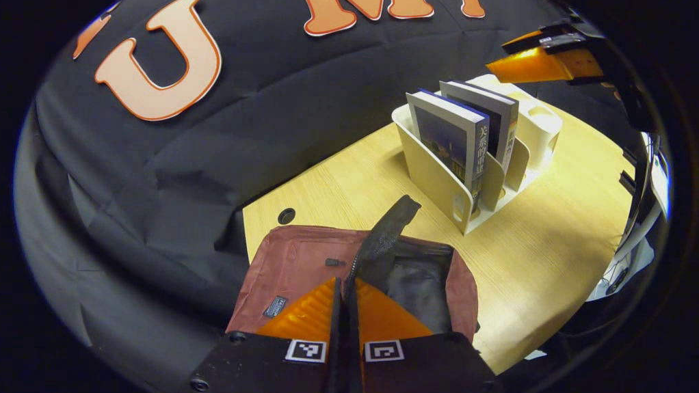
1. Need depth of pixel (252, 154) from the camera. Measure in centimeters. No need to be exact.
53 centimeters
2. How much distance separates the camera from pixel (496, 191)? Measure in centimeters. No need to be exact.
35 centimeters
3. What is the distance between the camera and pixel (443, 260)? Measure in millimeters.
315 millimeters
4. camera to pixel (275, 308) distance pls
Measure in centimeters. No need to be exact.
31 centimeters
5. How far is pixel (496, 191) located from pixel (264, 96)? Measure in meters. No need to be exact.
0.53 meters
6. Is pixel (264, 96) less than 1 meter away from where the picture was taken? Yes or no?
yes
